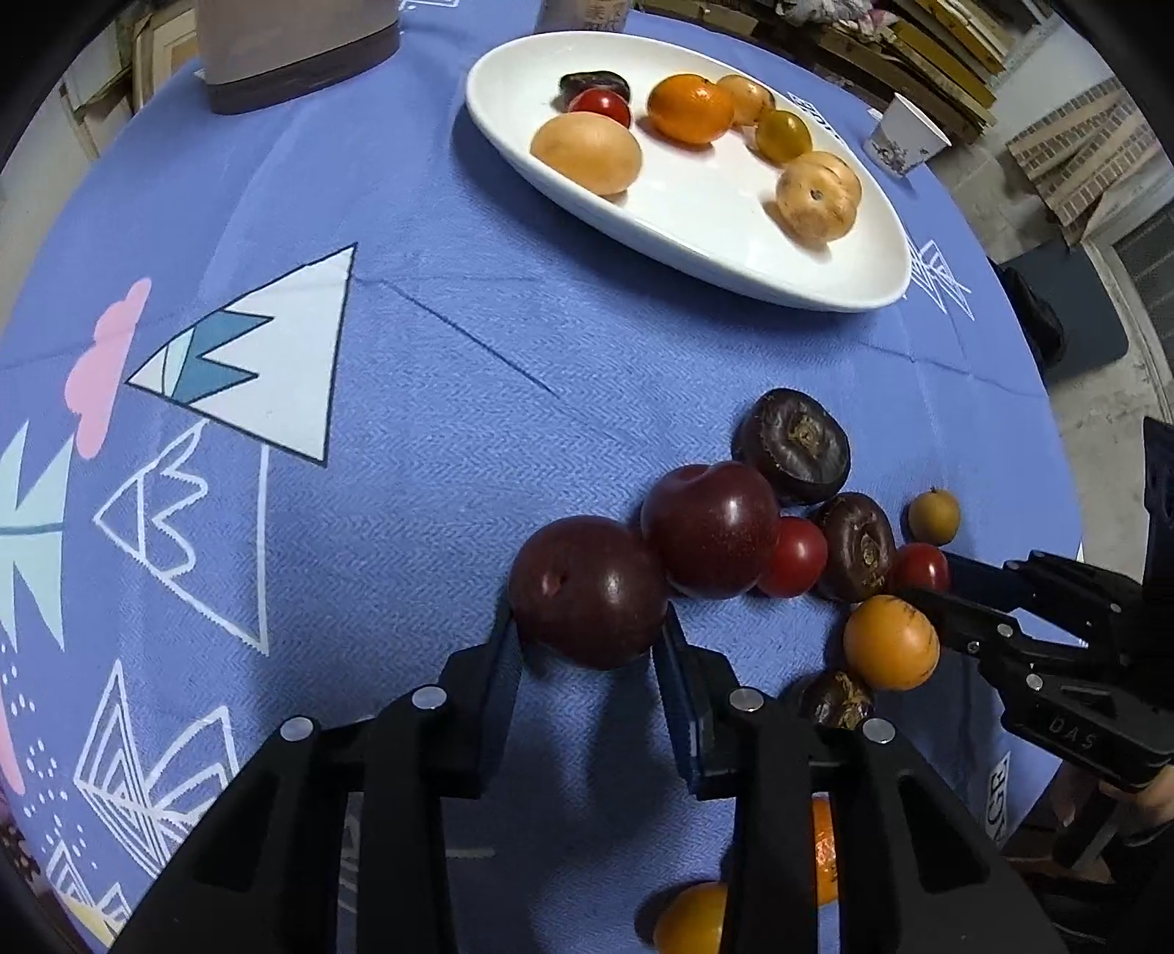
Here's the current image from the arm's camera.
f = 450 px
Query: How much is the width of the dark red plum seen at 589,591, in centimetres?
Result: 3.8
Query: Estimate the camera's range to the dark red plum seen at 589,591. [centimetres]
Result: 9.7
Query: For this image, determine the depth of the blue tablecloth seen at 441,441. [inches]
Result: 5.2
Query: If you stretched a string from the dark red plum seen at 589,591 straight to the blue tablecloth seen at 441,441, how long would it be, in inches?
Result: 2.7
